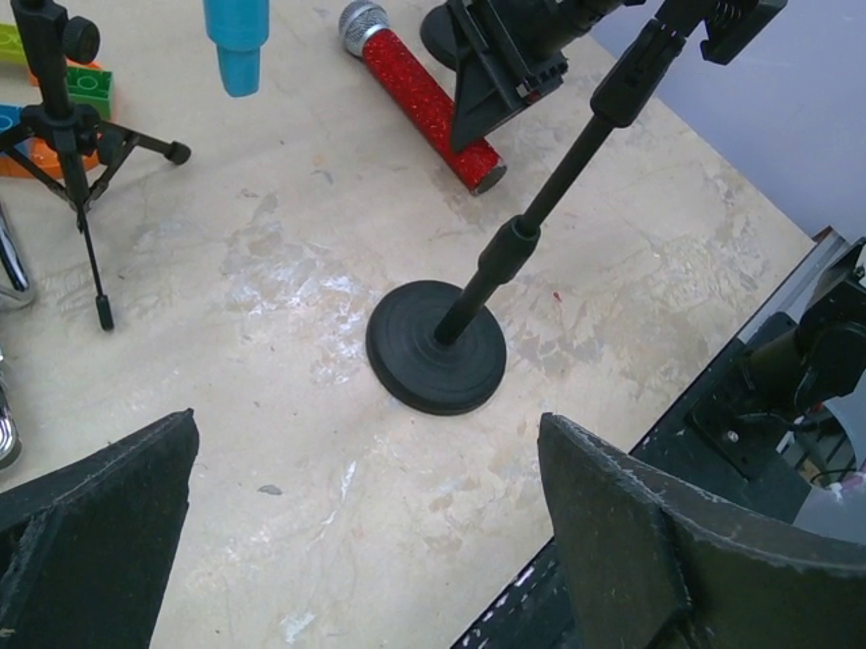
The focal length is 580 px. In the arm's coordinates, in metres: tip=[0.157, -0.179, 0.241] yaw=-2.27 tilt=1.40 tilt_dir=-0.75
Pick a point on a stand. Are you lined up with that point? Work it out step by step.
Stand: pixel (65, 122)
Where the gripper would land if lowered straight down: (272, 571)
Offset right in the picture ≈ -0.153 m
Offset up in the picture ≈ 0.220 m
Picture right, in the arm's axes = (cos(yaw), sin(yaw)) = (cos(-2.27), sin(-2.27)) = (-0.644, -0.765)
Picture up, in the arm's axes = (-sin(yaw), cos(yaw)) = (0.765, -0.644)
Move = offset right * picture right + offset up * picture up = -0.153 * (-0.644, -0.765) + 0.220 * (0.765, -0.644) = (0.267, -0.025) m
Goal = tip + move = (0.157, -0.179) + (0.267, -0.025) = (0.424, -0.204) m
Length of the move = sqrt(0.267^2 + (-0.025)^2) = 0.268 m
Lined up (within 0.02 m)? 0.268 >= 0.02, so no
